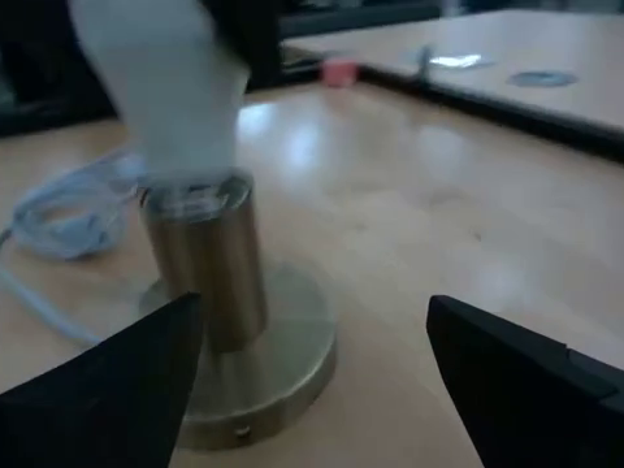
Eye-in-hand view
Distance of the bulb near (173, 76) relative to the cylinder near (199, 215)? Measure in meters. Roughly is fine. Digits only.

0.04

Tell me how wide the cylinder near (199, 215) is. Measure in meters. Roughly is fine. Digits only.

0.04

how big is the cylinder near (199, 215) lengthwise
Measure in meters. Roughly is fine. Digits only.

0.07

